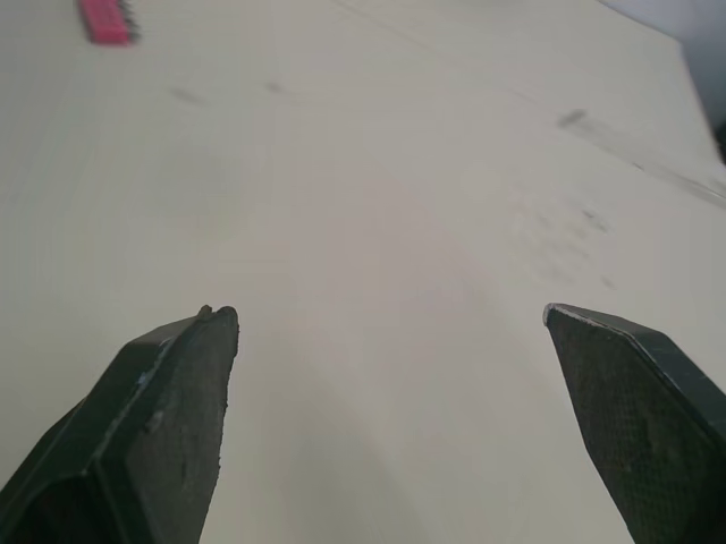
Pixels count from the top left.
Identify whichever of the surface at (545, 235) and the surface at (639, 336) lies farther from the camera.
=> the surface at (545, 235)
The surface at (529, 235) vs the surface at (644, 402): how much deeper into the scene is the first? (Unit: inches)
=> 6.9 inches
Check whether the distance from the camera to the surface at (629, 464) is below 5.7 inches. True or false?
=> true
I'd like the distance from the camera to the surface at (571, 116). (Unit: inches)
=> 13.7 inches
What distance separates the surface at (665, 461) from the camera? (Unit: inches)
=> 2.4 inches
